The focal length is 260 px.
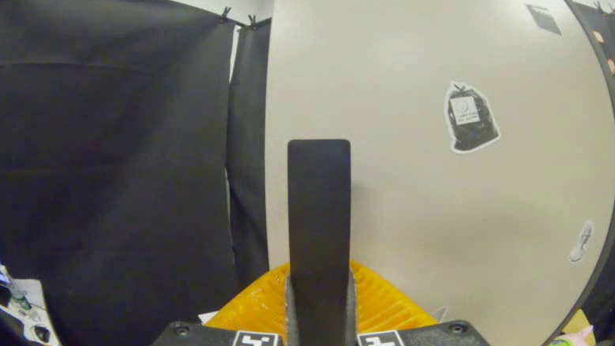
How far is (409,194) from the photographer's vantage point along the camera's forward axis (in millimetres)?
137

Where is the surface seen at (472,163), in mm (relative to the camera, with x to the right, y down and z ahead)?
(95, -5, 125)

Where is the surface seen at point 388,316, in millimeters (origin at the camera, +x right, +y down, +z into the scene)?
(32, 66, 84)

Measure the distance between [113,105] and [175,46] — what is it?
0.362 m

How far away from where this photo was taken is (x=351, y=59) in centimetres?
14.5

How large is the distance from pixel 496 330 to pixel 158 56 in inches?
46.23

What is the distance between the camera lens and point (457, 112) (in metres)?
0.125

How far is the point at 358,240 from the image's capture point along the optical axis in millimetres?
147

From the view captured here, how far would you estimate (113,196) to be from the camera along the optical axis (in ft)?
2.452

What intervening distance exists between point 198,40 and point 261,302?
112.8 centimetres

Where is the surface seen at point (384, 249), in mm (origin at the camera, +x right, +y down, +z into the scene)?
(46, 52, 142)

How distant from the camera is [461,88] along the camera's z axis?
0.403 ft

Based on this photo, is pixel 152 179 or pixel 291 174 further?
pixel 152 179

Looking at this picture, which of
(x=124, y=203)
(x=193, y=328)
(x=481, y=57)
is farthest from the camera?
(x=124, y=203)

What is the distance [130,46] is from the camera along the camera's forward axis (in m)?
0.689

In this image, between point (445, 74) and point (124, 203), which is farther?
point (124, 203)

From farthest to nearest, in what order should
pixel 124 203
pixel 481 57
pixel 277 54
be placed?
pixel 124 203, pixel 277 54, pixel 481 57

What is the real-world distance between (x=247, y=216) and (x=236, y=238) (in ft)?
0.390

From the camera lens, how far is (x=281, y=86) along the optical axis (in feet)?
0.537

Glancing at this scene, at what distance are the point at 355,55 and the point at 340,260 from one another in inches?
5.39

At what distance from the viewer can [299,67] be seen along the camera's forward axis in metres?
0.160

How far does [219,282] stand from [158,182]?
476 mm

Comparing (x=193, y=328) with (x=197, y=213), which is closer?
(x=193, y=328)
